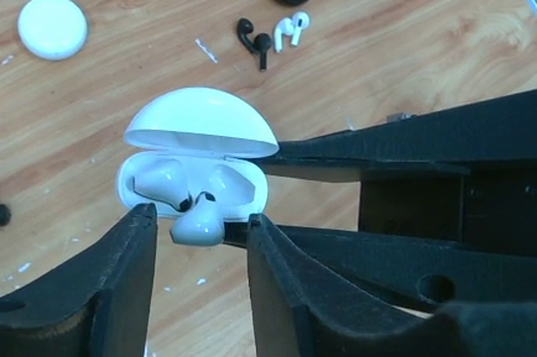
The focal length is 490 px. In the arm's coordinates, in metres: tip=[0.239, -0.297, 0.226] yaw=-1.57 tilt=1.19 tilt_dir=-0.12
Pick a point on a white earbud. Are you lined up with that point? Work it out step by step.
White earbud: pixel (199, 229)
Going straight down, the gripper lands at: (119, 268)
Error right in the picture ≈ -0.001 m
Error up in the picture ≈ -0.003 m
Picture right, in the arm's axes = (cos(yaw), sin(yaw)) = (cos(-1.57), sin(-1.57)) = (0.001, -1.000)
Picture up, in the arm's axes = (-sin(yaw), cos(yaw)) = (1.000, 0.001)
Move = error right × picture right + error up × picture up = -0.001 × (0.001, -1.000) + (-0.003) × (1.000, 0.001) = (-0.003, 0.001) m
Goal = tip + move = (0.239, -0.297) + (-0.003, 0.001) = (0.236, -0.296) m
Distance to move = √((-0.003)² + 0.001²) = 0.003 m
Lined up (within 0.02 m)? 0.003 < 0.02, so yes
